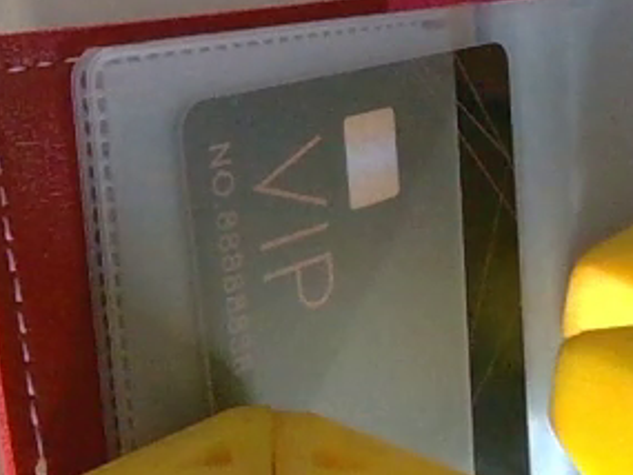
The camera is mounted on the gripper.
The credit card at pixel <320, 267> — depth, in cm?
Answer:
10.0 cm, roughly.
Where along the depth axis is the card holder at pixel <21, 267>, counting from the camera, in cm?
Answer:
The depth is 7.7 cm.
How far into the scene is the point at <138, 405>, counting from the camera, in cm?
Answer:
It's about 8.6 cm away.
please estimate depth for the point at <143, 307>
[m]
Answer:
0.085 m or so.
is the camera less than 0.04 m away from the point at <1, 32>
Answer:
no
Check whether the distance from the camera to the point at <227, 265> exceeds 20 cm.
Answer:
no
